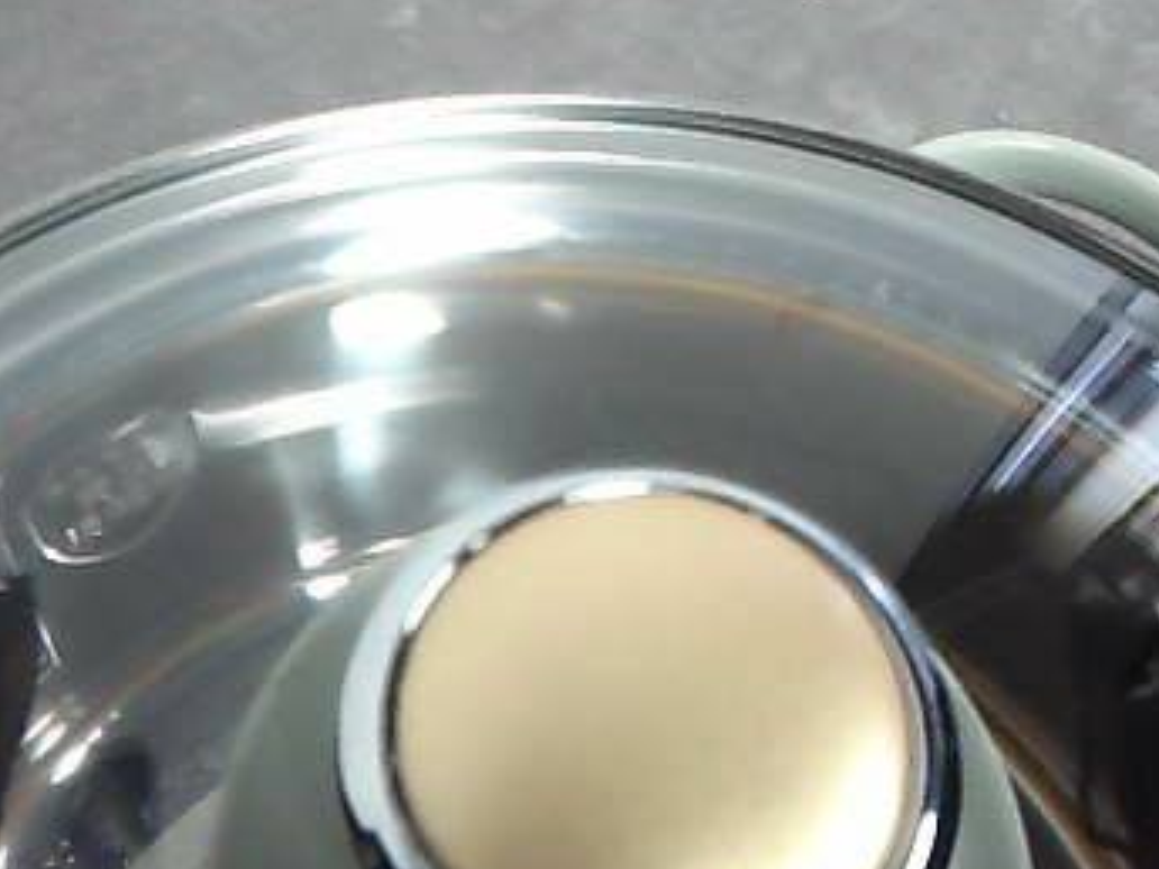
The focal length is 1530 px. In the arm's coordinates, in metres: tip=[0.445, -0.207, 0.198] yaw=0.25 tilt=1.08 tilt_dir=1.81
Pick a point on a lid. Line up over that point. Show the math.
Lid: at (200, 389)
Spot straight below the gripper: (556, 616)
Error right in the picture ~ -0.049 m
Error up in the picture ~ 0.064 m
Picture right, in the arm's axes = (cos(yaw), sin(yaw)) = (cos(0.25), sin(0.25)) = (0.969, 0.247)
Picture up, in the arm's axes = (-sin(yaw), cos(yaw)) = (-0.247, 0.969)
Move = error right * picture right + error up * picture up = -0.049 * (0.969, 0.247) + 0.064 * (-0.247, 0.969) = (-0.063, 0.050) m
Target = tip + move = (0.445, -0.207) + (-0.063, 0.050) = (0.382, -0.157) m
Distance to move = sqrt((-0.063)**2 + 0.050**2) = 0.080 m
Lined up before the move (within 0.02 m)? 0.080 >= 0.02, so no
